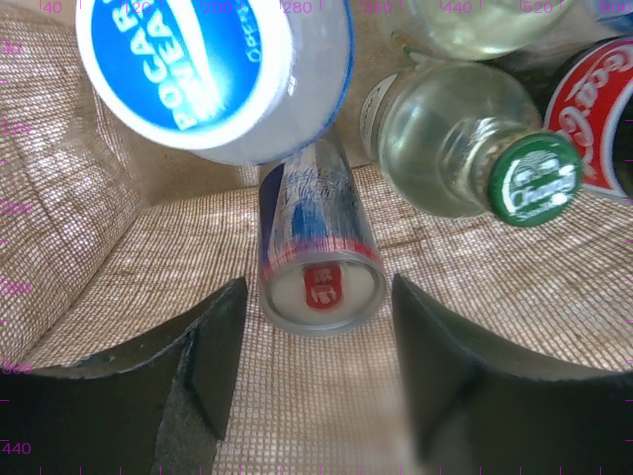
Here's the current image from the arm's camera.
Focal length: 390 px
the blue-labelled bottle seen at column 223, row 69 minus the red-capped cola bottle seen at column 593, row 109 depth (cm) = -7.3
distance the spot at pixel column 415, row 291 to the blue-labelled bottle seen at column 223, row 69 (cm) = 8.9
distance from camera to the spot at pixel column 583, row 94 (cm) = 13.6
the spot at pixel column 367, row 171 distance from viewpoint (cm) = 26.4
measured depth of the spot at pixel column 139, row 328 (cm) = 14.5
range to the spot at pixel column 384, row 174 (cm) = 17.2
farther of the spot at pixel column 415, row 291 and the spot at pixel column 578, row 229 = spot at pixel column 578, row 229
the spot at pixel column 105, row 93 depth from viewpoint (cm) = 5.8
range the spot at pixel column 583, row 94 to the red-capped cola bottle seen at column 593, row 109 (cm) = 0.9
